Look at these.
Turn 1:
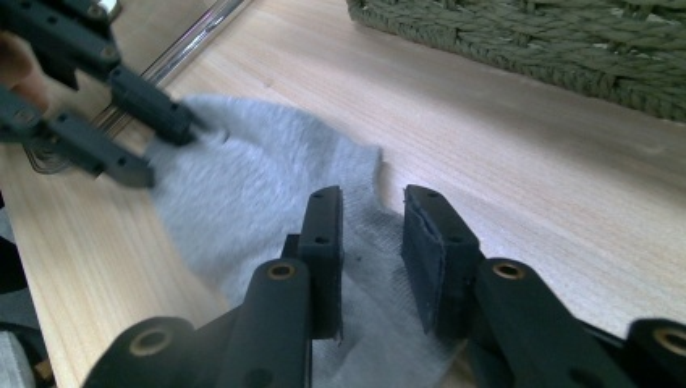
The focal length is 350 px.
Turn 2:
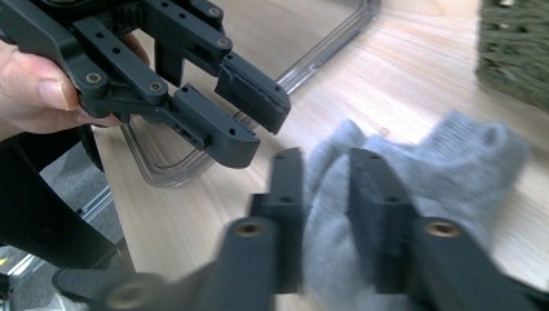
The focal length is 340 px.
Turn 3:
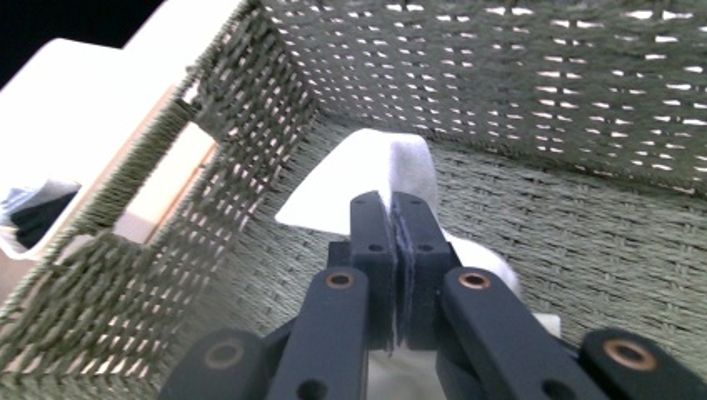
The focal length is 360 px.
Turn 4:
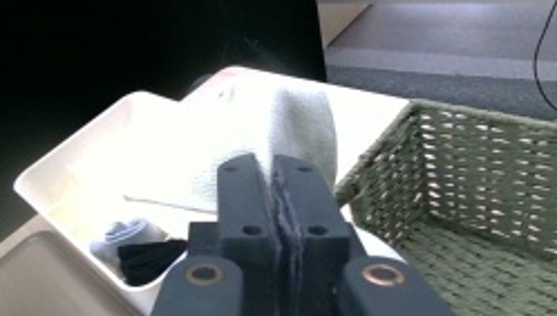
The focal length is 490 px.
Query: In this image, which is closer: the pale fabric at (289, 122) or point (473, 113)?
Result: pale fabric at (289, 122)
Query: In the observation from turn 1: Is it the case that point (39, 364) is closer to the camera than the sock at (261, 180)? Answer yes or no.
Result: no
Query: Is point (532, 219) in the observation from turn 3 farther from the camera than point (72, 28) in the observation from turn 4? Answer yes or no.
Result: no
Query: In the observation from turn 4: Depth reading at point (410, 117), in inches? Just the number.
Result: 14.4
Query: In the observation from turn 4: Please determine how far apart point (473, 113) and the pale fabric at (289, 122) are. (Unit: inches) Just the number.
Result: 9.3
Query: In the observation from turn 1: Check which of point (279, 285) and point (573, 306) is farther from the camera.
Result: point (573, 306)
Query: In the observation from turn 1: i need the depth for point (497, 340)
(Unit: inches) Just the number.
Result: 2.4
